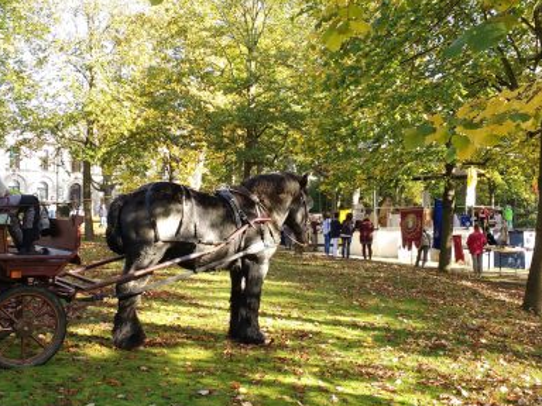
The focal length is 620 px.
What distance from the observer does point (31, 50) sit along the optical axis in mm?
28421

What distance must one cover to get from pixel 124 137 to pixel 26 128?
440 centimetres

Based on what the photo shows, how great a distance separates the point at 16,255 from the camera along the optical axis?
5637 millimetres

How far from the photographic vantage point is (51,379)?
5.62m

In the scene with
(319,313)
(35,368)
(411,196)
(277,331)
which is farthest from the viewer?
(411,196)

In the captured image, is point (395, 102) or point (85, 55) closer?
point (395, 102)

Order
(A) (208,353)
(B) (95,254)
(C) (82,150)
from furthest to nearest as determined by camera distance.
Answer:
(C) (82,150) > (B) (95,254) > (A) (208,353)

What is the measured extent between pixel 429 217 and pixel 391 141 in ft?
37.0

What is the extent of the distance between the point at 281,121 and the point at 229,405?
19.3m

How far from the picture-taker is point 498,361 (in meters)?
8.37

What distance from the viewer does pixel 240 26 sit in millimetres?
27410

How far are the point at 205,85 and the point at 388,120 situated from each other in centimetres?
1369

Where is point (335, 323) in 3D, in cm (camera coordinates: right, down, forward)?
(100, 190, 985)

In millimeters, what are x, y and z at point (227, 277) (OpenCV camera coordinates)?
(-1085, 1857, 15556)

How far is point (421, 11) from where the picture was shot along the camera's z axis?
1047cm

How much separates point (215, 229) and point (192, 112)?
18.6 metres

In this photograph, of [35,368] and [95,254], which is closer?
[35,368]

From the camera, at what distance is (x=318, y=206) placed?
6446 cm

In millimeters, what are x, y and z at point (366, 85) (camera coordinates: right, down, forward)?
(1851, -2302, 12306)

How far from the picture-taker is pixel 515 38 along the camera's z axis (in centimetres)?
1434

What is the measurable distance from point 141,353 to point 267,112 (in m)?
18.0

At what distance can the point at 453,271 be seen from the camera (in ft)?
74.8

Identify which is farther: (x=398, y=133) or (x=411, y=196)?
(x=411, y=196)
